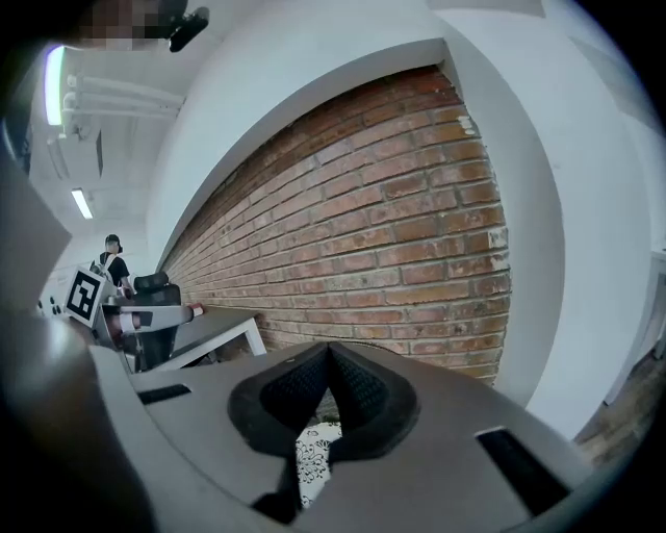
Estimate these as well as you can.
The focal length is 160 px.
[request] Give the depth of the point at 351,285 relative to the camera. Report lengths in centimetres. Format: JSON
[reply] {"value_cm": 49.9}
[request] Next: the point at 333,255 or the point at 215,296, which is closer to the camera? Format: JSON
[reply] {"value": "point at 333,255"}
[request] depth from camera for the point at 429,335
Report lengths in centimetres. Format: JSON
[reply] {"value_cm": 41.0}
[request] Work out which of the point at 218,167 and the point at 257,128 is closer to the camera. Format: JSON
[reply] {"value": "point at 257,128"}
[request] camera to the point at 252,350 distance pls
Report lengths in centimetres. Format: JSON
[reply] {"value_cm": 72.0}
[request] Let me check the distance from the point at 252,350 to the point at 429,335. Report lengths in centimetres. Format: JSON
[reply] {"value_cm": 81.1}
